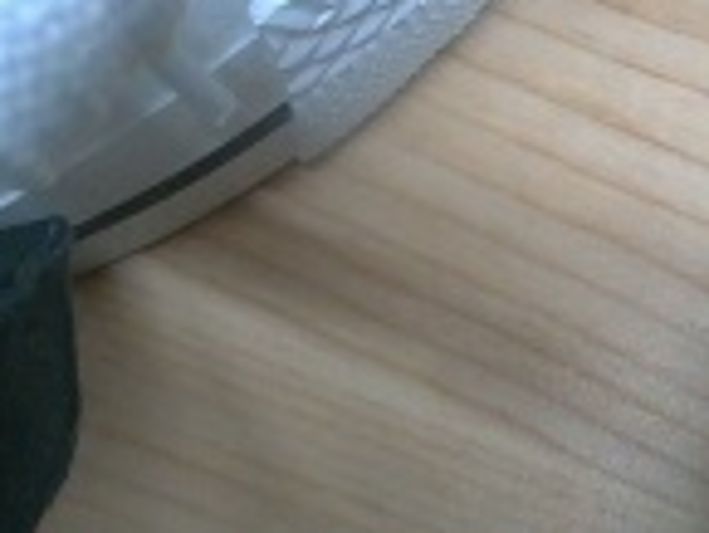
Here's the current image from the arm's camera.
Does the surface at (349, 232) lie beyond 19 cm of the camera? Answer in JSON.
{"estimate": false}

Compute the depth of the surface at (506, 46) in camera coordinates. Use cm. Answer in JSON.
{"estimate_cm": 12.6}

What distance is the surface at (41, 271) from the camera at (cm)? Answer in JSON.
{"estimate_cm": 8.0}

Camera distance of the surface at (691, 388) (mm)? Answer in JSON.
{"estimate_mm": 107}

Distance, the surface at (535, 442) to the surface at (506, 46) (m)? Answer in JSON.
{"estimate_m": 0.049}

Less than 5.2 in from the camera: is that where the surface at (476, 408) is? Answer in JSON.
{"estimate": true}

